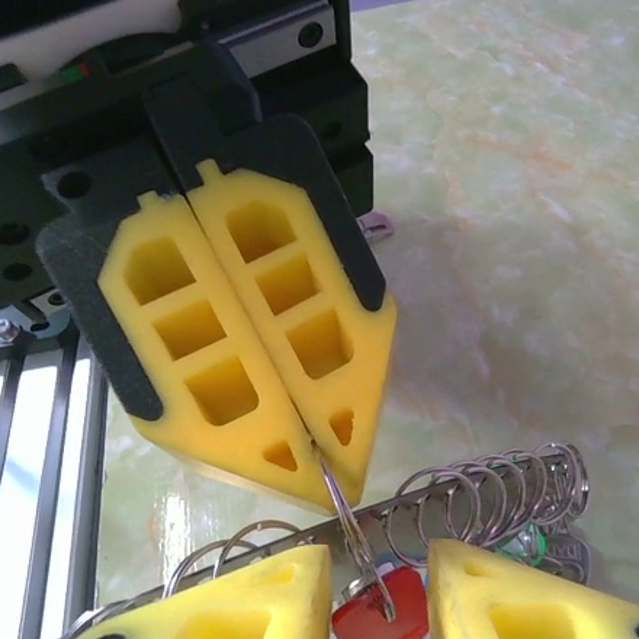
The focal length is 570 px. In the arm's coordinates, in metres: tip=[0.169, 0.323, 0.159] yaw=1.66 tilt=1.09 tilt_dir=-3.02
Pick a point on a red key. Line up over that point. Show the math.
Red key: pixel (372, 638)
Going straight down, the gripper lands at: (388, 610)
Gap right in the picture: about -0.002 m
Gap up in the picture: about -0.005 m
Picture right, in the arm's axes = (cos(yaw), sin(yaw)) = (cos(1.66), sin(1.66)) = (-0.089, 0.996)
Picture up, in the arm's axes = (-sin(yaw), cos(yaw)) = (-0.996, -0.089)
Move = gap right * picture right + gap up * picture up = -0.002 * (-0.089, 0.996) + (-0.005) * (-0.996, -0.089) = (0.005, -0.002) m
New position = tip + move = (0.169, 0.323) + (0.005, -0.002) = (0.174, 0.321) m
Length of the move = sqrt(0.005^2 + (-0.002)^2) = 0.005 m
Lined up before moving (within 0.02 m)? 0.005 < 0.02, so yes
